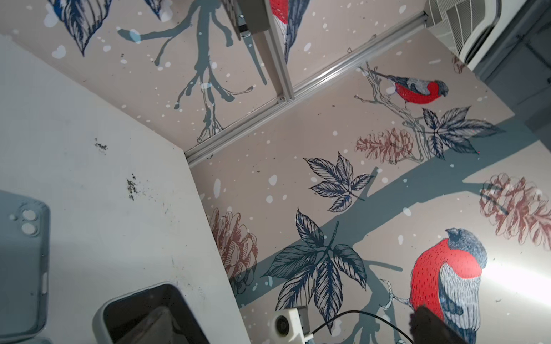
Prompt: How far from the camera would you say the point at <274, 271> is? No need to be exact. Tell me briefly.
Response: Estimated at 29 in.

Prompt: How far from the camera would you say the point at <372, 31> is? No need to be exact. Tell me briefly.
Response: Estimated at 31 in.

Prompt: How far from the camera would you say the point at <406, 212> is? No need to be exact. Tell me briefly.
Response: Estimated at 26 in.

Prompt: How far from the camera would you say the point at <164, 77> is? No need to be exact. Tell me briefly.
Response: Estimated at 25 in.

Prompt: How far from the camera would you say the point at <119, 165> is? No need to be exact. Tell me briefly.
Response: Estimated at 20 in.

Prompt: How far from the camera would you say the point at <28, 234> is? No need to be exact. Tell me briefly.
Response: Estimated at 12 in.

